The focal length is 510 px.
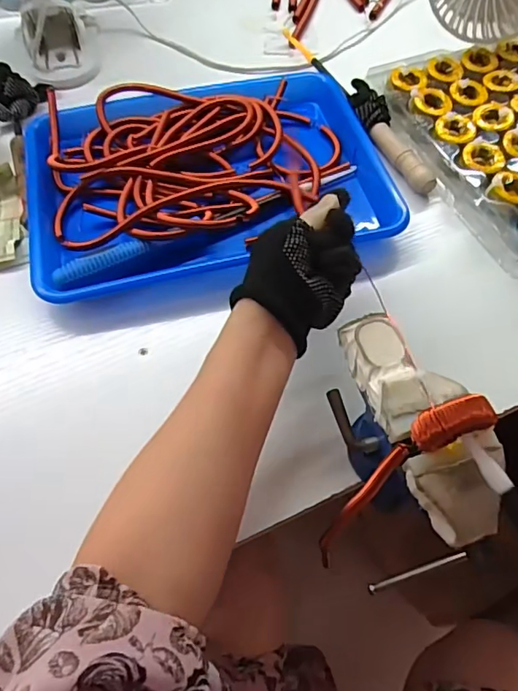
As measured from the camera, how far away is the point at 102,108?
1.759 ft

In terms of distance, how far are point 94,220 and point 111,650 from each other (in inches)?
15.00

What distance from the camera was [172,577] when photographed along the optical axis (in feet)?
0.86

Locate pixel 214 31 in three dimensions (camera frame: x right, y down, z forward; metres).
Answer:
(-0.059, -0.411, 0.673)

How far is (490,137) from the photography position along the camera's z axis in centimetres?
50.0

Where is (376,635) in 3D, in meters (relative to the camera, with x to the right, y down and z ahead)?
(0.215, 0.528, 0.934)

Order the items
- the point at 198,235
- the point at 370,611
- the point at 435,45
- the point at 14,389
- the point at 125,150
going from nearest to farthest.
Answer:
the point at 14,389 < the point at 198,235 < the point at 125,150 < the point at 435,45 < the point at 370,611

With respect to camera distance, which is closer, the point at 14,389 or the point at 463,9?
the point at 14,389

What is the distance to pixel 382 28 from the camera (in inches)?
25.70

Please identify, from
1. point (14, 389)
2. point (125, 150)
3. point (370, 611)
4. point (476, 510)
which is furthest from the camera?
point (370, 611)

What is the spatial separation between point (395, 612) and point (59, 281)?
85.3 cm

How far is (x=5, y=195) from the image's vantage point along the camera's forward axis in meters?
0.51

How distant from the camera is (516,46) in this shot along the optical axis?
0.57 metres

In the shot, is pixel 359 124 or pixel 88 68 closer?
pixel 359 124

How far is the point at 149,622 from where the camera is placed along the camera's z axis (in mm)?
228

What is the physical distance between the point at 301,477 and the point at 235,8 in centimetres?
64.0

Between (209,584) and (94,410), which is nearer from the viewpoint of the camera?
(209,584)

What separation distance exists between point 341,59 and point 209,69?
0.16 m

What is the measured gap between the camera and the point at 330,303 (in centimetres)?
36.5

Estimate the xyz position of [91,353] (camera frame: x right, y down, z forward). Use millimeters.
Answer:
(-137, 7, 418)

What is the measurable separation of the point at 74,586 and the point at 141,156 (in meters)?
0.40

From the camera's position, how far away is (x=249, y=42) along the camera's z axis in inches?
26.05

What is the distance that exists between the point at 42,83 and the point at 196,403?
50.5 centimetres
